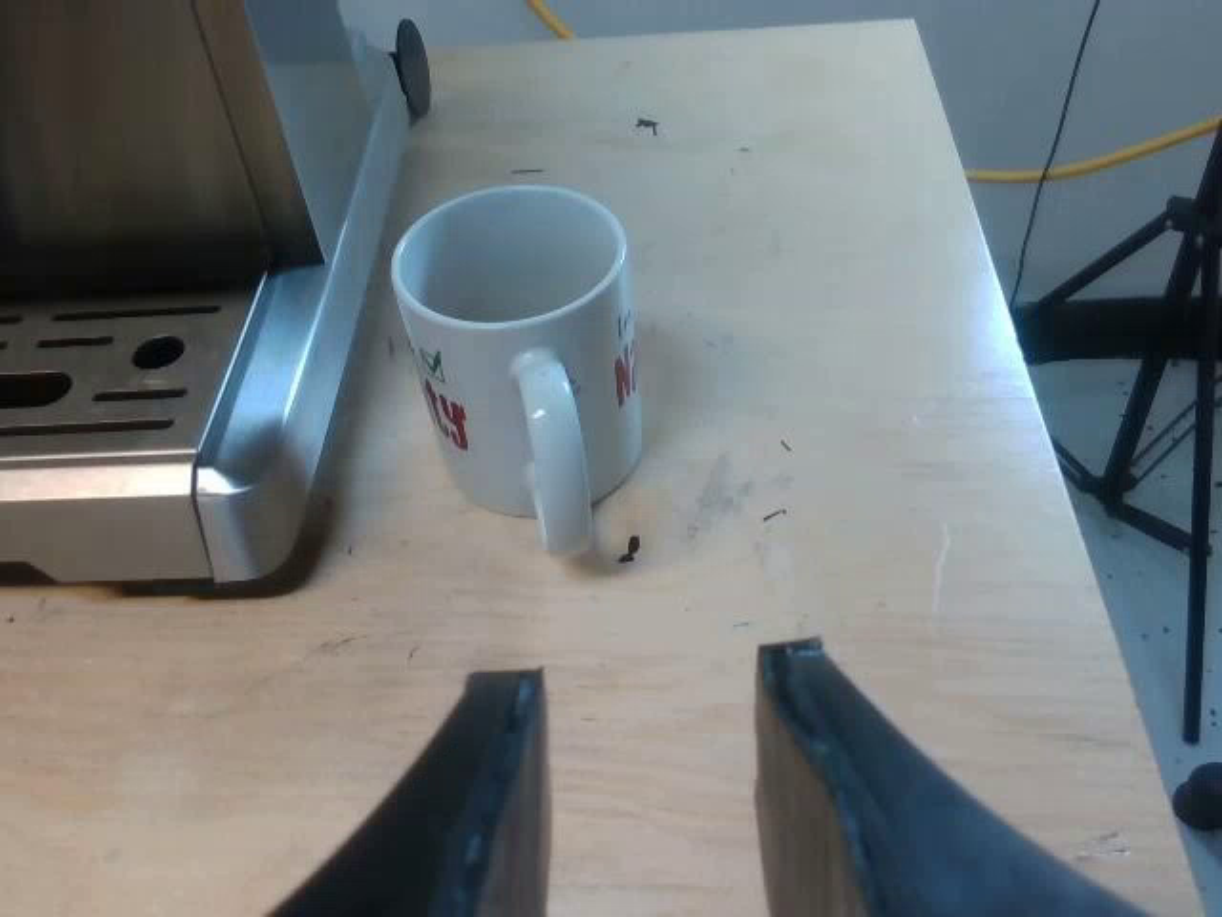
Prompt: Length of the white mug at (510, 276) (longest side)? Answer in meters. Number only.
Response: 0.120

